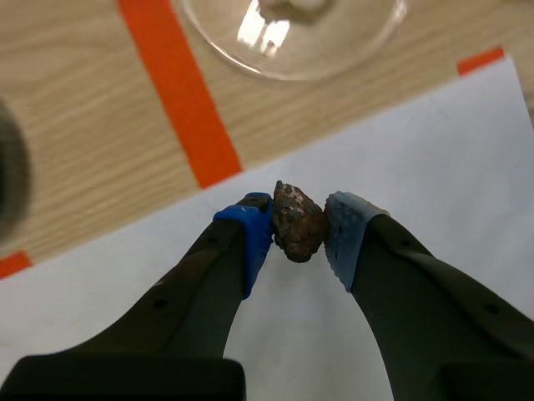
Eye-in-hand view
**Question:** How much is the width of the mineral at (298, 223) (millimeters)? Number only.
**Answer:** 27

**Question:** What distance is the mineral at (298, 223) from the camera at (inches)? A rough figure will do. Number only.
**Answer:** 5

